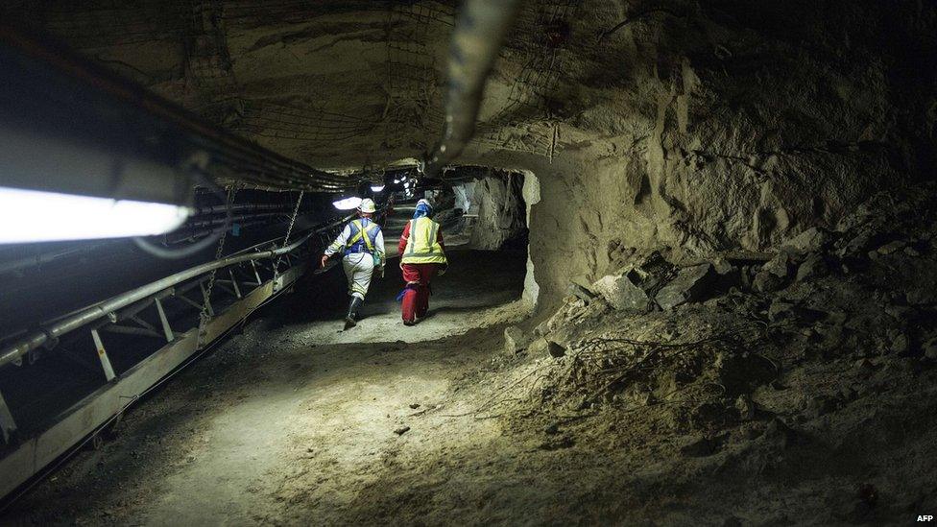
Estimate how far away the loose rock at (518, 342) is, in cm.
600.4
